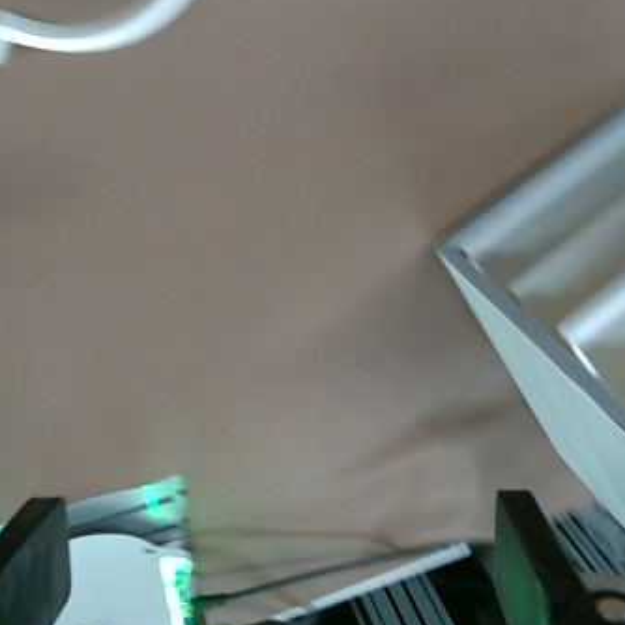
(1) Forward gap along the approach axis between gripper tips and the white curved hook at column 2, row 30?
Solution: 0.245 m
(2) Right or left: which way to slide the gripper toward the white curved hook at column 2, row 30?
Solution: left
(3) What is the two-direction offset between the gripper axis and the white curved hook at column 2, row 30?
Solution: left 0.170 m, up 0.154 m
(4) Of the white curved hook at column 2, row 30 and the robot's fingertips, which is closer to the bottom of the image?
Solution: the robot's fingertips
